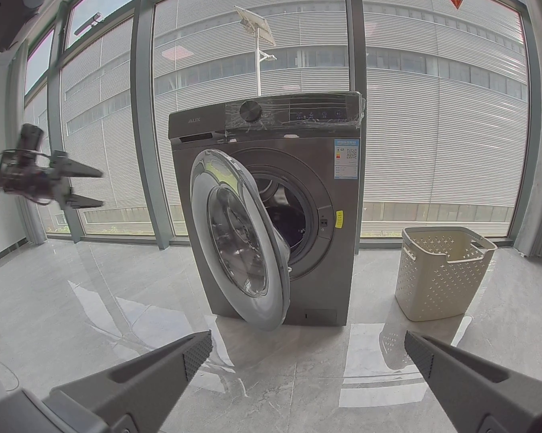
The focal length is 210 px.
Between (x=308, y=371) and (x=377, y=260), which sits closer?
(x=308, y=371)

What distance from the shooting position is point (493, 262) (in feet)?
2.943

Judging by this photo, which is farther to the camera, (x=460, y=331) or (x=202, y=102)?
(x=202, y=102)

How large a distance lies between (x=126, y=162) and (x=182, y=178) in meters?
1.369

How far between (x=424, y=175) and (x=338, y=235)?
0.987m

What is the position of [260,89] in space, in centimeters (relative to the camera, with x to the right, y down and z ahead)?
(-8.4, -79.9, 120.7)

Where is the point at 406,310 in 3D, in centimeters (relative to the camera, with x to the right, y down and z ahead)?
(56.8, 40.1, 71.3)

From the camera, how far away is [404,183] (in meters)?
1.167

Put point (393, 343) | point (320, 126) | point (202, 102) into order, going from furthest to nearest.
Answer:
point (202, 102) > point (393, 343) > point (320, 126)

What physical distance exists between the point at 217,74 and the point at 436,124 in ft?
4.679

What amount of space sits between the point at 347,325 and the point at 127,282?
1325 mm

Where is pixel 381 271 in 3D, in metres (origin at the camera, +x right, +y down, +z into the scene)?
(0.625, 0.314, 1.060)

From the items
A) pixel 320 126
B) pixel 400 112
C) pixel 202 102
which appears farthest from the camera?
pixel 202 102

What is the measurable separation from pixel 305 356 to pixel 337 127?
752 millimetres

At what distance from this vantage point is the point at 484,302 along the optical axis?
2.099ft

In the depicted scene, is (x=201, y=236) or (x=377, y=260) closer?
(x=201, y=236)

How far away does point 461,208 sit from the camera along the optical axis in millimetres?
1108

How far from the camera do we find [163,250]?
1611 mm

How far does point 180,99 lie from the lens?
1339 millimetres

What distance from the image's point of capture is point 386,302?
2.697ft

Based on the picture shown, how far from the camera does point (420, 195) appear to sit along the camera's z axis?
3.811ft

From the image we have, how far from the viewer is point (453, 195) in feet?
3.596

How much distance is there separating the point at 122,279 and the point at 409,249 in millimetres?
1668
